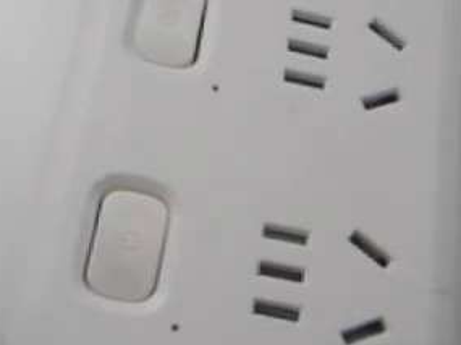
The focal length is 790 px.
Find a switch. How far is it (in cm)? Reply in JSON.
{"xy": [126, 247], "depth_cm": 12.4}
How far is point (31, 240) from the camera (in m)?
0.124
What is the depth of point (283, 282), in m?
0.126
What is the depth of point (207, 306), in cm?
12.3
